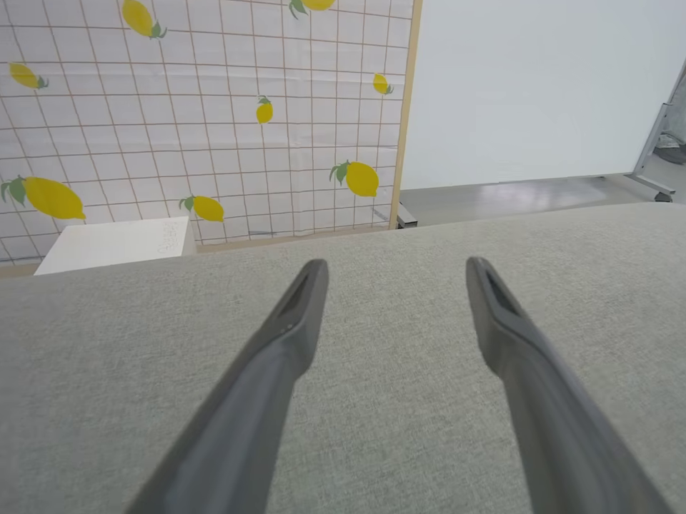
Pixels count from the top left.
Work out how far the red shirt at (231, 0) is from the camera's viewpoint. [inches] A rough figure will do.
I don't see a red shirt.
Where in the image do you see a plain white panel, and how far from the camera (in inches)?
(534, 86), 37 in
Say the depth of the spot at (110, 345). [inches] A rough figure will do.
I'd say 8 in.
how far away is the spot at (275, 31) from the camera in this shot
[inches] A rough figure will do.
The depth is 24 in.
